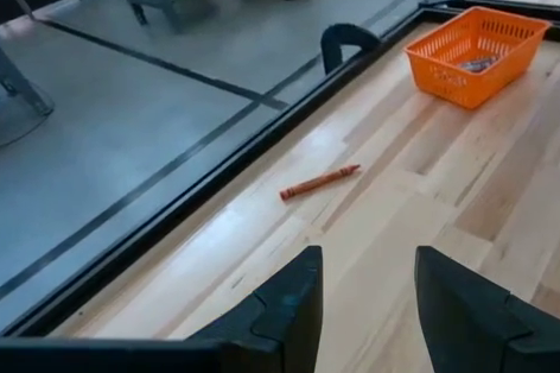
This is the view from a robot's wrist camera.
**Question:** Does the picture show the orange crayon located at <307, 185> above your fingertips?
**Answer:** Yes.

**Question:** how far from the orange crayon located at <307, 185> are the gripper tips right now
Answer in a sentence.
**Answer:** The straight-line distance between the gripper tips and the orange crayon located at <307, 185> is 30.3 cm.

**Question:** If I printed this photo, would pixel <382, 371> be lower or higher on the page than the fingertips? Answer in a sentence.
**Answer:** Pixel <382, 371> is lower in the photo.

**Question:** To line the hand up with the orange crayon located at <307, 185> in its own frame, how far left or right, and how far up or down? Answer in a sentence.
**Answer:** In the gripper's own frame, pointing the fingers straight at the orange crayon located at <307, 185> calls for a shift of 4.3 cm to the left and 7.1 cm down.

